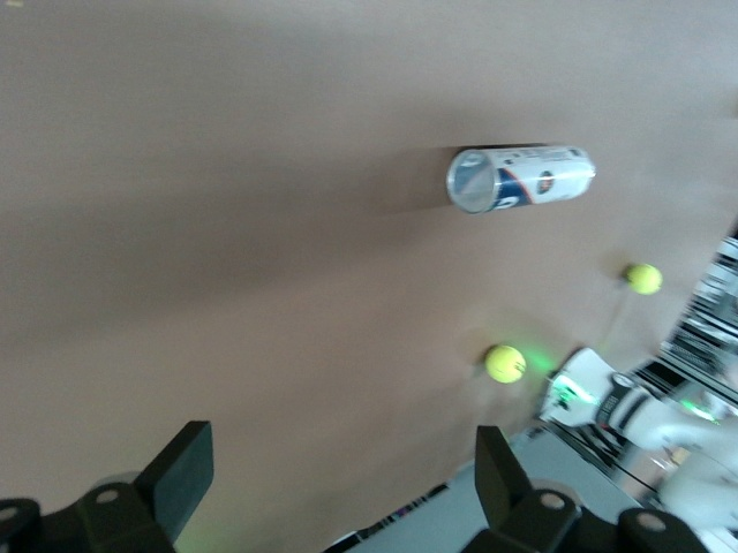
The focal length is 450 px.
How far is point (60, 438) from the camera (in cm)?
41.4
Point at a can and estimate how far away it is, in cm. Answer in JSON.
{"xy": [488, 179], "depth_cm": 51.2}
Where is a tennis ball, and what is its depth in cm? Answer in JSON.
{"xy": [503, 362], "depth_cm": 79.4}
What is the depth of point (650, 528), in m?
0.094
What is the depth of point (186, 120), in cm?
35.1
